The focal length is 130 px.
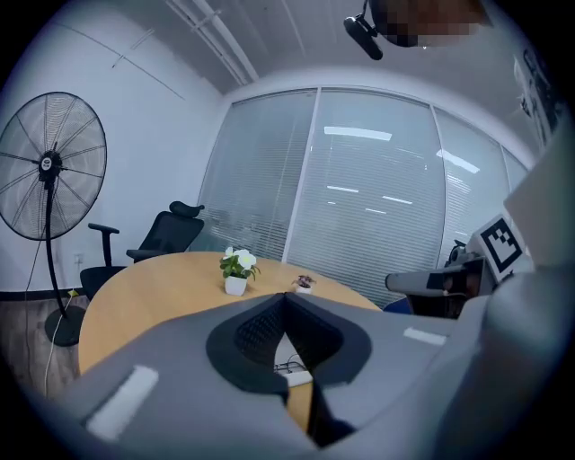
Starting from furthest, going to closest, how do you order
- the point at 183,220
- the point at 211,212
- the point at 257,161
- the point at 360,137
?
the point at 211,212 > the point at 257,161 > the point at 183,220 > the point at 360,137

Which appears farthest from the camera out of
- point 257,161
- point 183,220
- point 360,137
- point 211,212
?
point 211,212

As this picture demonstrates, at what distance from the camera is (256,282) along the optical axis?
1.764 feet

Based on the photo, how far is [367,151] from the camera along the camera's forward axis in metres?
0.828

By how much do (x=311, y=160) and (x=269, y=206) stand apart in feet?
1.608

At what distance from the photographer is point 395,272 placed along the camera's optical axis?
0.730 meters

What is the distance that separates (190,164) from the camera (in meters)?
1.220

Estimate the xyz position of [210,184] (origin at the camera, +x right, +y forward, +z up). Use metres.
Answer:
(-0.760, 1.301, 0.461)

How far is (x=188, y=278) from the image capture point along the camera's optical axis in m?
0.410

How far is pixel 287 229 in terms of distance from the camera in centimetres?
100.0

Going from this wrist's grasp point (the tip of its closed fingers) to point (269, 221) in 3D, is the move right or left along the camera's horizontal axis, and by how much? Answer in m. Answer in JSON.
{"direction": "left", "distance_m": 0.112}

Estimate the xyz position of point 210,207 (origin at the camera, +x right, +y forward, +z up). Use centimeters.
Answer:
(-73.1, 127.8, 20.5)

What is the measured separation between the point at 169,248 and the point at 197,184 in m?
0.799

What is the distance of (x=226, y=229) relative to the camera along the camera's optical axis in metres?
1.193

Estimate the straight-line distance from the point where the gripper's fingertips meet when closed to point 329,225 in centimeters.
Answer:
85.6

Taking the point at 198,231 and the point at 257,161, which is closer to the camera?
the point at 198,231

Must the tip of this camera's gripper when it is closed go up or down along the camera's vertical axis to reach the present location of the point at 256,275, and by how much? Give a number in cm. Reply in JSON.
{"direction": "down", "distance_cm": 17.2}

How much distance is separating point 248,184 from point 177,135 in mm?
973

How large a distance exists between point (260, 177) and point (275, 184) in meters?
0.158

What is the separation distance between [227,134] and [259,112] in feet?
1.386

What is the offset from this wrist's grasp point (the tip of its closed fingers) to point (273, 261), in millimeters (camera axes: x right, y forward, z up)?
(-69, 812, -184)

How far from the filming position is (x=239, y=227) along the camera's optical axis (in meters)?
1.147

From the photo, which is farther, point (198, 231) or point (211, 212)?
point (211, 212)

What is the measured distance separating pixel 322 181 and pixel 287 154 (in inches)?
15.00

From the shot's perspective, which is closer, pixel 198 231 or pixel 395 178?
pixel 395 178

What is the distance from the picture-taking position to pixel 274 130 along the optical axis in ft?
3.598

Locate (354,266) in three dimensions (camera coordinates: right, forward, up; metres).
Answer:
(0.487, 0.830, -0.260)
